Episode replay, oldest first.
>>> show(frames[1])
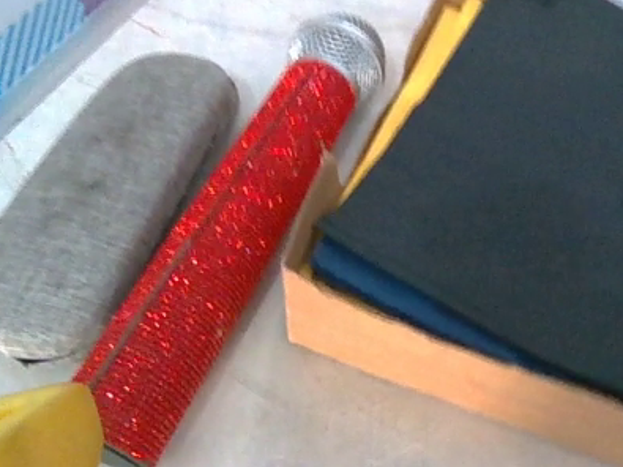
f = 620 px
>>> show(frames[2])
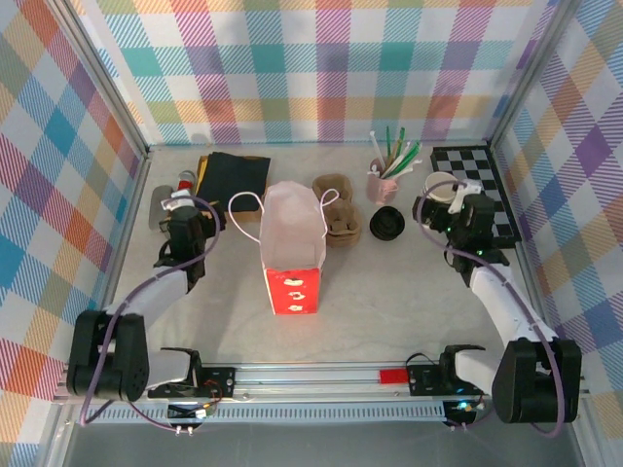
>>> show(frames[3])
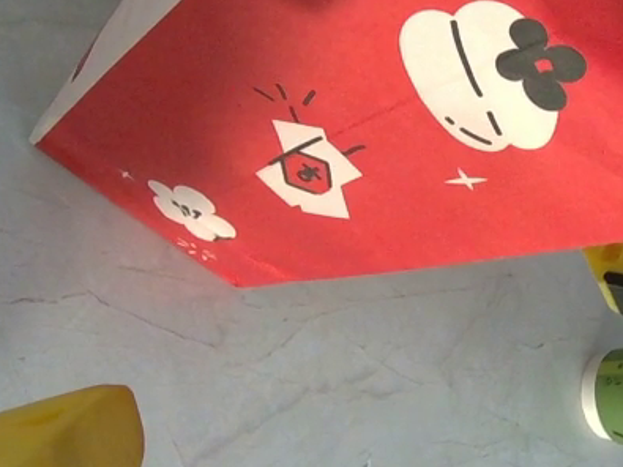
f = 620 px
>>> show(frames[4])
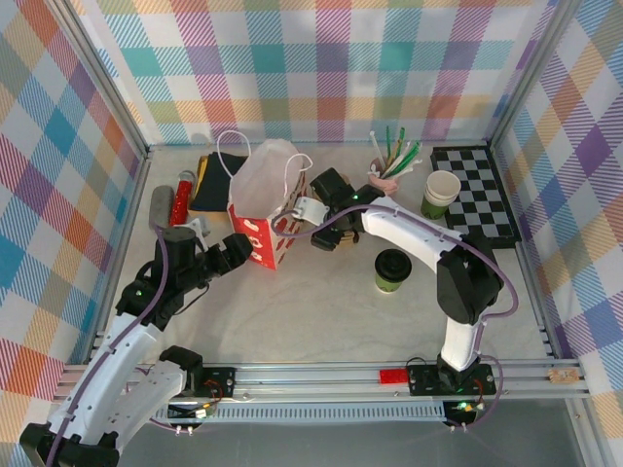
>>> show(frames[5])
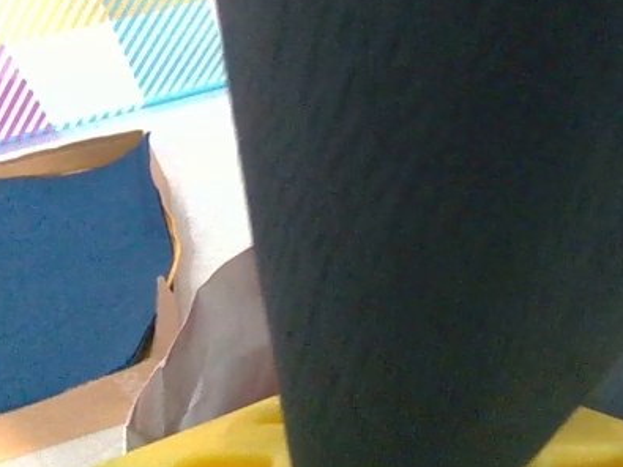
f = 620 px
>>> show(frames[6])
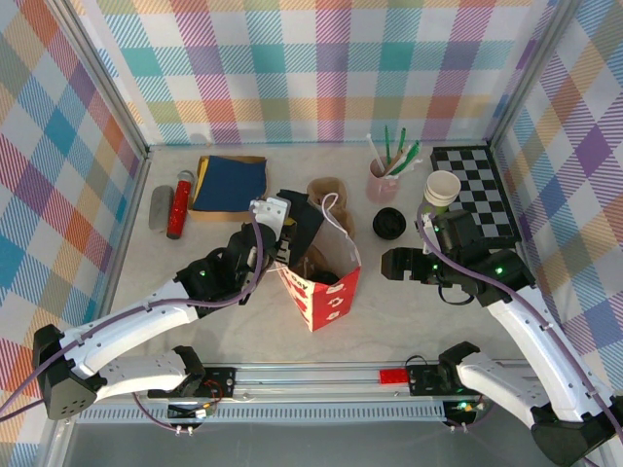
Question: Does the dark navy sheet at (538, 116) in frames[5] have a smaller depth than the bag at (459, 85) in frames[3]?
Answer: yes

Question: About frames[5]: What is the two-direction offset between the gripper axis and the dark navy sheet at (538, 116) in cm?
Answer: 0.9 cm right; 5.7 cm up

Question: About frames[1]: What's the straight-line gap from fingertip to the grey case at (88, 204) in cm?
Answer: 19.9 cm

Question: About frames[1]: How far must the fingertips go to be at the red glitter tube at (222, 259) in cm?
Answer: 15.7 cm

